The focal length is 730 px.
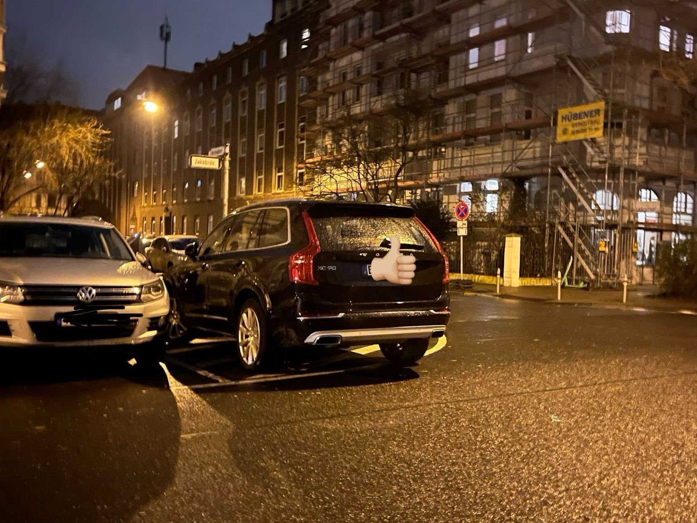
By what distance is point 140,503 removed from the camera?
3910mm

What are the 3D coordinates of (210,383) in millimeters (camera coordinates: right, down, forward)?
(-1361, 1199, 7208)

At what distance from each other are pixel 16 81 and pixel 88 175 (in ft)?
23.6

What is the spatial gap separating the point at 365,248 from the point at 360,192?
31563mm

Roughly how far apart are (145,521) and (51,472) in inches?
42.4

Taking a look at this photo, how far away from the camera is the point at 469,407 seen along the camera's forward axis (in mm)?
6145

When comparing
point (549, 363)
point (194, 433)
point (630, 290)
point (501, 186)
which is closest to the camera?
point (194, 433)

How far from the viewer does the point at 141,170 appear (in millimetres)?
72119

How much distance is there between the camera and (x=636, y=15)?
91.0ft

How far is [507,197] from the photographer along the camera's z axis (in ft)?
103

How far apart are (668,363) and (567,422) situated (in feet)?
11.6

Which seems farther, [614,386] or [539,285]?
[539,285]

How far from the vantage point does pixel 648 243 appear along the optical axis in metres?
29.6

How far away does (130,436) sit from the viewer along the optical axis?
206 inches

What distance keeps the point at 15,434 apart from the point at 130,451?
99 cm

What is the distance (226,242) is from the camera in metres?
8.75

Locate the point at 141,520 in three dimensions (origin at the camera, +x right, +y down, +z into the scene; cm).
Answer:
(-104, 130, 368)

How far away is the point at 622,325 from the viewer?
12957mm

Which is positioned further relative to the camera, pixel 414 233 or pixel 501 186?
pixel 501 186

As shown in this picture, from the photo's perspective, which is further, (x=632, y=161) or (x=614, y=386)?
(x=632, y=161)

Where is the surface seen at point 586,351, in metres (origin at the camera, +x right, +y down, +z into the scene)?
(3.12, 1.18, 9.49)

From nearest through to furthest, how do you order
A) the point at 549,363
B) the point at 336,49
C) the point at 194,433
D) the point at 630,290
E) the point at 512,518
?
the point at 512,518, the point at 194,433, the point at 549,363, the point at 630,290, the point at 336,49

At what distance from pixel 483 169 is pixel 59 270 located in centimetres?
2785
